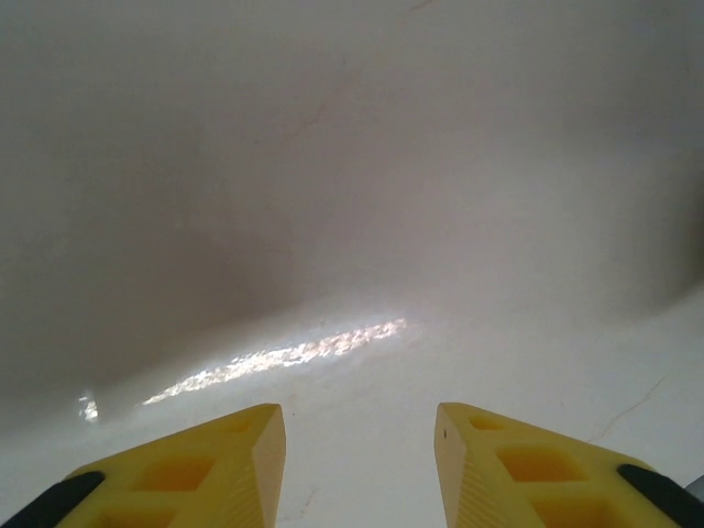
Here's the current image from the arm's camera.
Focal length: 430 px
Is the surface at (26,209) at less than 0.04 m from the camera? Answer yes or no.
No

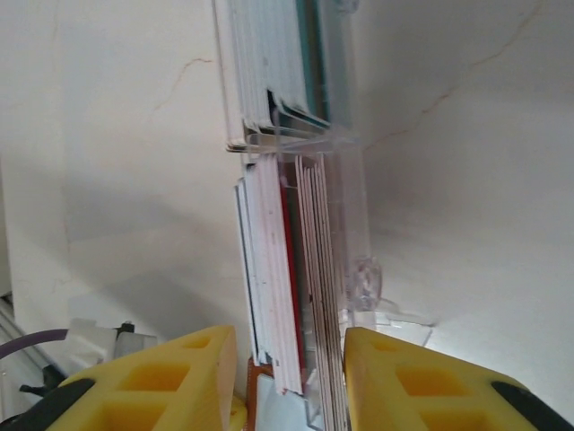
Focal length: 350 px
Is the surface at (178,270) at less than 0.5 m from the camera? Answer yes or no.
Yes

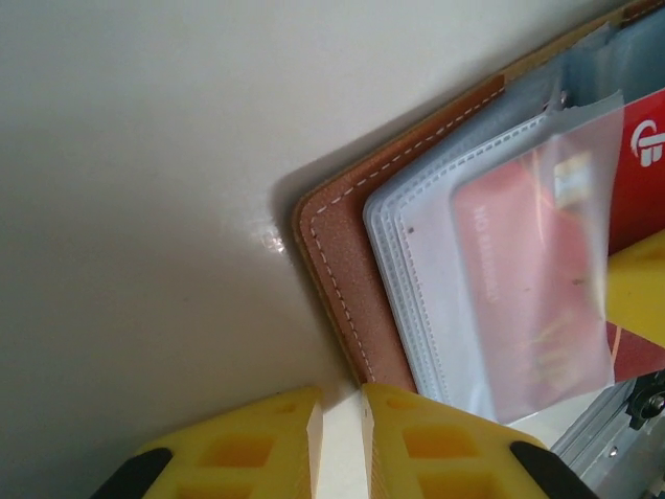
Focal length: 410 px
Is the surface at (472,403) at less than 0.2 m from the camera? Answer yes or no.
Yes

